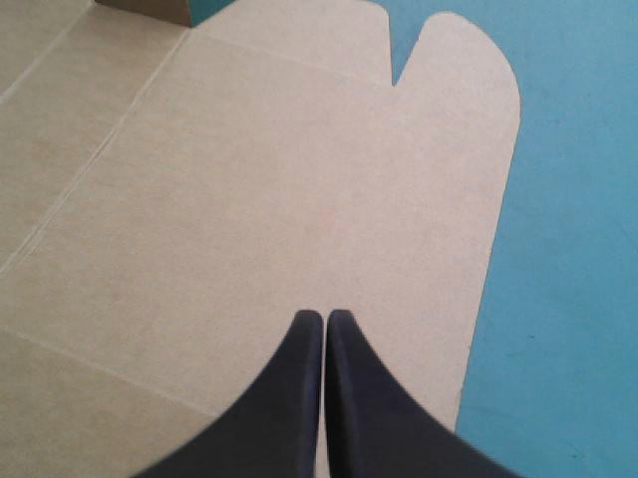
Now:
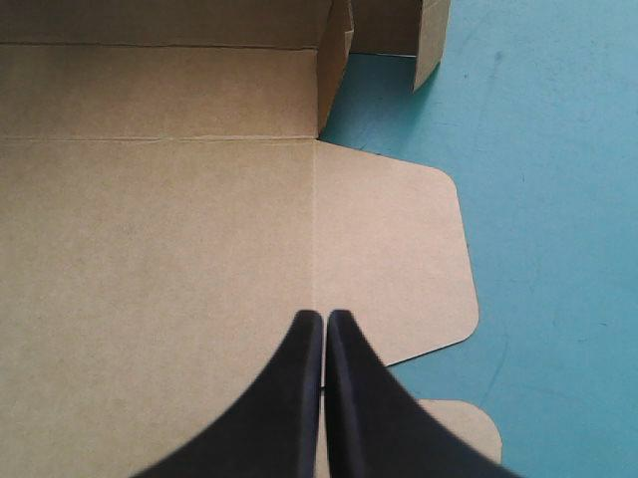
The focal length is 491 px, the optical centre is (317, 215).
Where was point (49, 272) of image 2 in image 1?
out of view
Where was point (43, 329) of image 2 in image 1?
out of view
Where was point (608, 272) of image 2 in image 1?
[532, 282]
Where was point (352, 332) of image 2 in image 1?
on the gripper
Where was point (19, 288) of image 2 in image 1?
out of view
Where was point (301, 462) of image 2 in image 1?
on the gripper
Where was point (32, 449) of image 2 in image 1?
out of view
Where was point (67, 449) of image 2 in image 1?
out of view
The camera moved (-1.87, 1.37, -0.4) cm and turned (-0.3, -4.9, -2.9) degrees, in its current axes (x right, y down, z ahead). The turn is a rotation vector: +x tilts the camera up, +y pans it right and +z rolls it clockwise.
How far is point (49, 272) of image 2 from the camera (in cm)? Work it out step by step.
Same point in image 1: out of view, so can't triangulate
Depth by eye ≈ 31.1 cm
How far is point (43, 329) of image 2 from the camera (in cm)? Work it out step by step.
Same point in image 1: out of view, so can't triangulate
Depth by eye ≈ 29.2 cm
